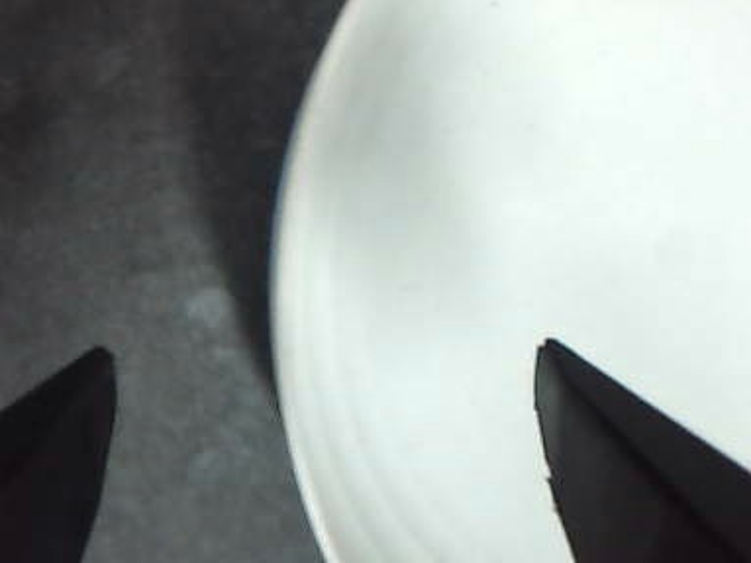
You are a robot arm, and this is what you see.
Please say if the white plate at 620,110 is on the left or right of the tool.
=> right
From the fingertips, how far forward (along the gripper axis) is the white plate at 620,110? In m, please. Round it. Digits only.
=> 0.09
